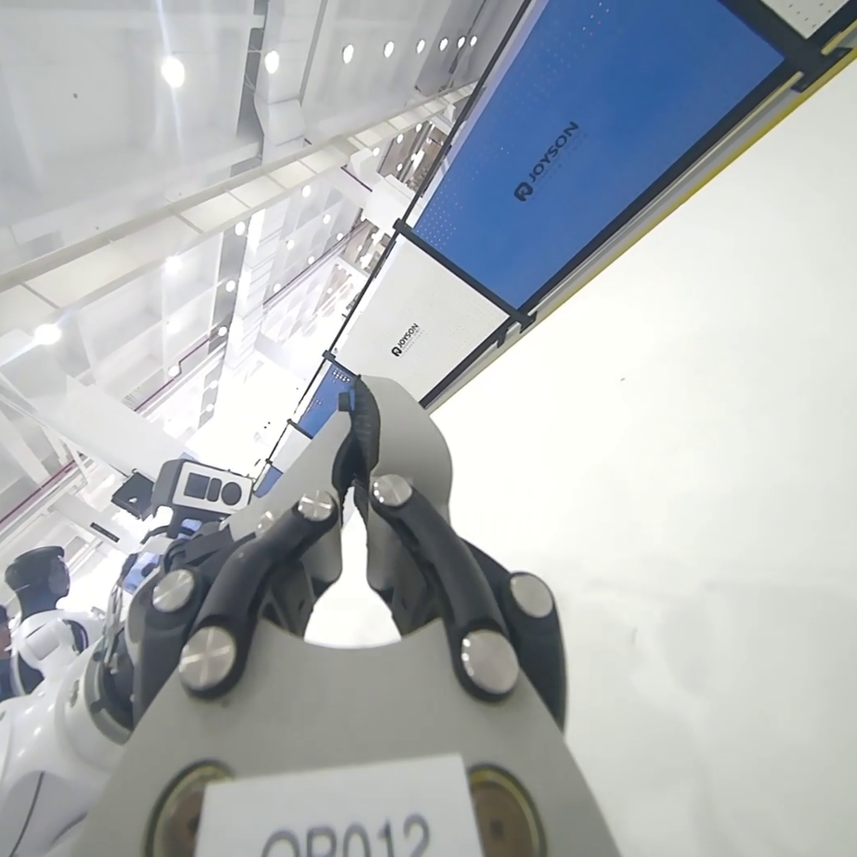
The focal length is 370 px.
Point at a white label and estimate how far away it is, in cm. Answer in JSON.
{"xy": [411, 807], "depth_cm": 4.4}
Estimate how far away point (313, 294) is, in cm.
589.0
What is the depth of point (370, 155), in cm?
562.9
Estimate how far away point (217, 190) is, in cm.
399.5
